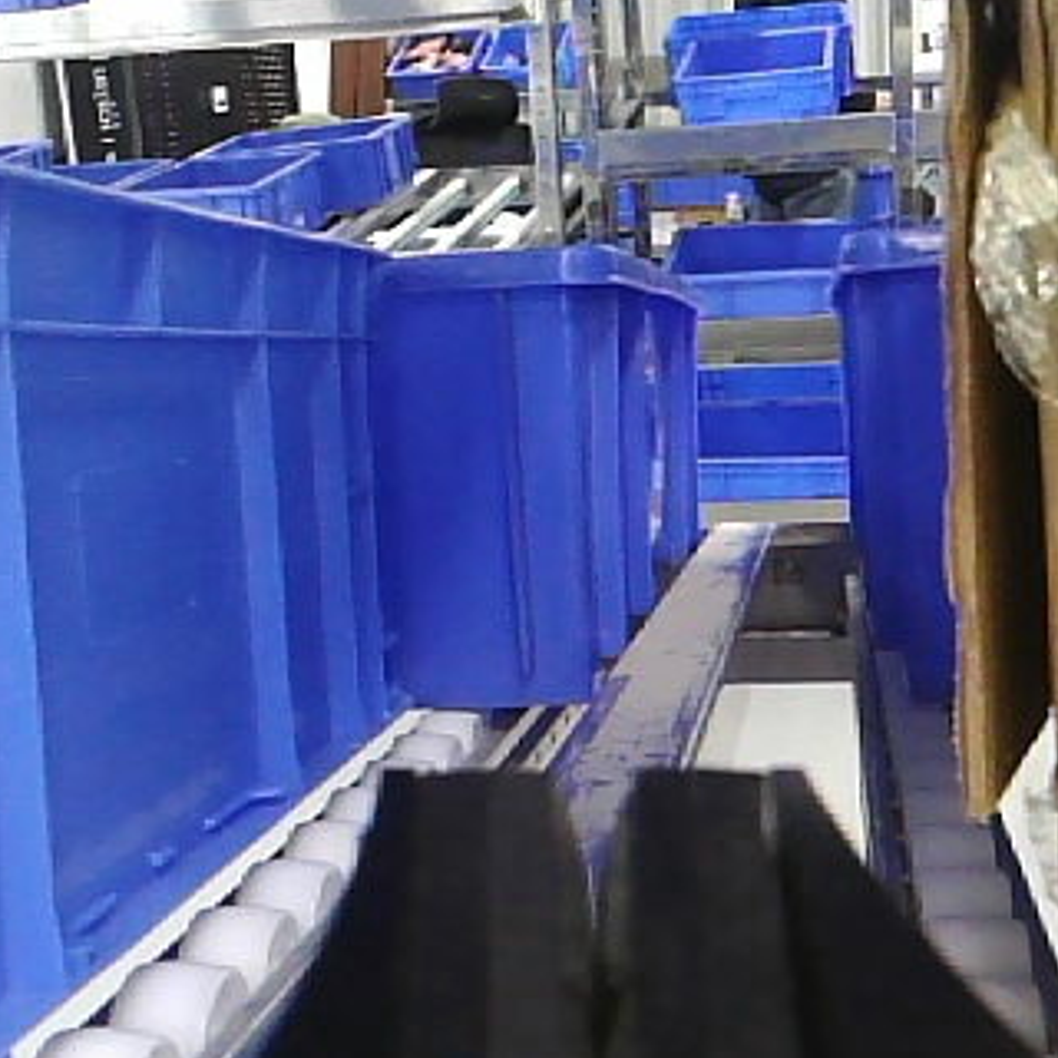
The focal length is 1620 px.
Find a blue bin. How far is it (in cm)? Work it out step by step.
Position in the image: (891, 279)
Opposite edges: (885, 235), (903, 655)
Apparent span = √((903 - 885)² + (655 - 235)²) = 420 px
Physical span ≈ 15.4 cm
Distance = focal length · physical span / apparent span = 1620 · 15.4 / 420 = 59.4 cm
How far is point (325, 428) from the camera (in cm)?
51.3
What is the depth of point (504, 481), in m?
0.597
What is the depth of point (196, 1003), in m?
0.354
